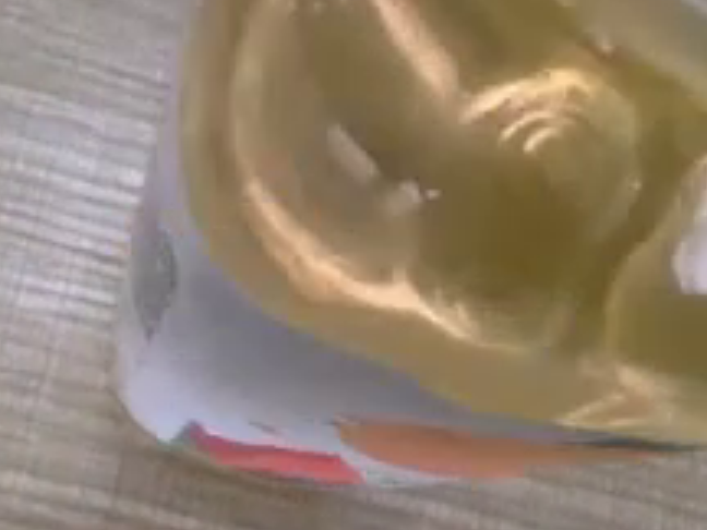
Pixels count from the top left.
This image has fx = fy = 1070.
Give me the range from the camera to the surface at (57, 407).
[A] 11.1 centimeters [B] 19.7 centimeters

B

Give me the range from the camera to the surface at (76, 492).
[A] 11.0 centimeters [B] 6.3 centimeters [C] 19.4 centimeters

C

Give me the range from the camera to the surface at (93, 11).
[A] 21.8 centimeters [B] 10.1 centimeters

A

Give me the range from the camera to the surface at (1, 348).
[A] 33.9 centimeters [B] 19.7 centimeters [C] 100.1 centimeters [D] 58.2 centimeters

B

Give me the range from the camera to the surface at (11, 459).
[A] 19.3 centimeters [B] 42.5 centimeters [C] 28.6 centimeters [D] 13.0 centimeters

A

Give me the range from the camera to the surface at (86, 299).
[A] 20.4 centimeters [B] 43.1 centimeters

A

